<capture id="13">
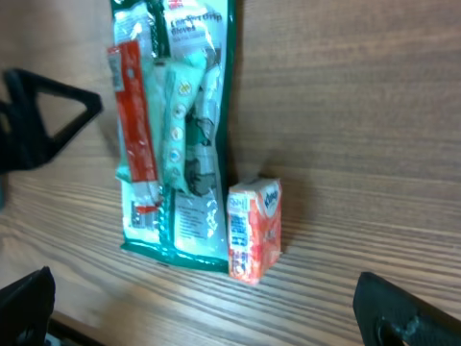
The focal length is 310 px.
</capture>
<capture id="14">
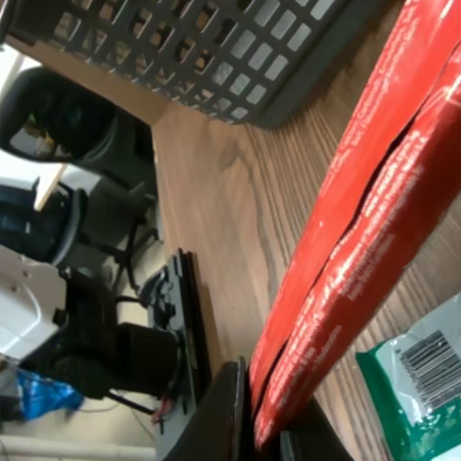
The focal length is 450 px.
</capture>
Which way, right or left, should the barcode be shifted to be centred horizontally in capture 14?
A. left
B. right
A.
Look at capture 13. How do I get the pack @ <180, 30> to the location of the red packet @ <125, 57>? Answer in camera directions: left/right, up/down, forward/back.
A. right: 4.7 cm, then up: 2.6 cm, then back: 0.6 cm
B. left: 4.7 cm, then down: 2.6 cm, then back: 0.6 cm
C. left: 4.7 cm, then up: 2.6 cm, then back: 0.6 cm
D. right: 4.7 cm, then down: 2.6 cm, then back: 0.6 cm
B.
